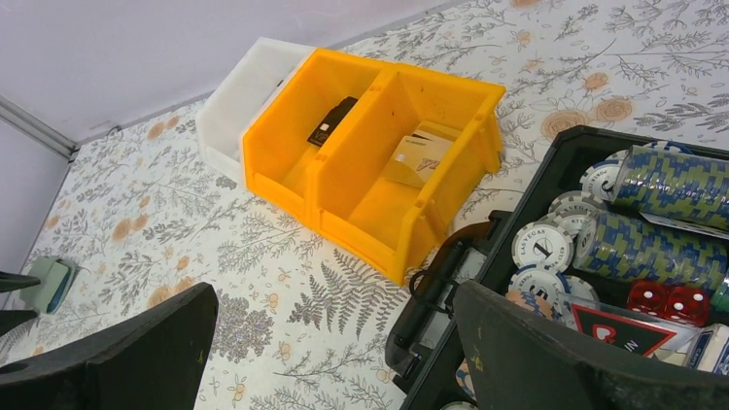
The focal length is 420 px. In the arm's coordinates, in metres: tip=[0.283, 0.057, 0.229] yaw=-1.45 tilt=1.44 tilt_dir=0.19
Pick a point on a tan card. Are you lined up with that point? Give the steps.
Tan card: pixel (419, 154)
Spot straight below the gripper: (455, 384)
Gap right in the picture ≈ -0.009 m
Gap up in the picture ≈ 0.231 m
Picture right, in the arm's axes = (cos(yaw), sin(yaw)) = (cos(-1.45), sin(-1.45)) = (0.121, -0.993)
Picture up, in the arm's axes = (-sin(yaw), cos(yaw)) = (0.993, 0.121)
Move = gap right · picture right + gap up · picture up = -0.009 · (0.121, -0.993) + 0.231 · (0.993, 0.121) = (0.228, 0.037) m
New position = tip + move = (0.283, 0.057) + (0.228, 0.037) = (0.511, 0.094) m
Distance to move = √(0.228² + 0.037²) = 0.231 m
Lined up (within 0.02 m)? 0.231 ≥ 0.02, so no
